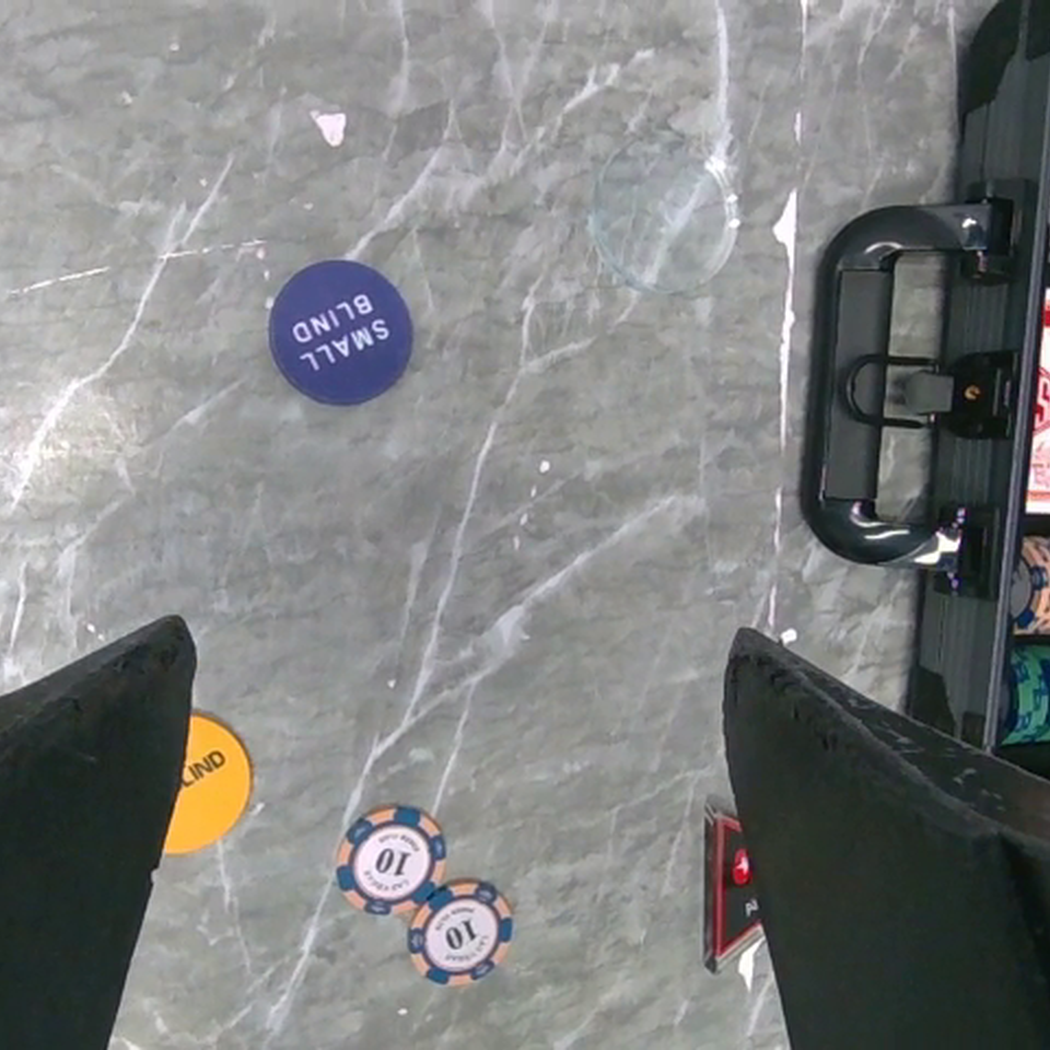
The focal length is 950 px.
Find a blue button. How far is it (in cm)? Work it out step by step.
Location: (340, 329)
Edge pixels: (270, 332), (412, 332)
Size in pixels = 412 - 270 = 142 px
Real size ≈ 4.7 cm
Depth = focal length · real size / size in pixels = 950 · 4.7 / 142 = 31.4 cm
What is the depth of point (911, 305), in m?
0.383
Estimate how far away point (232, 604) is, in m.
0.317
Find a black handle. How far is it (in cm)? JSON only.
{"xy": [913, 228], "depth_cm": 35.2}
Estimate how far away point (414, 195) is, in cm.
32.2
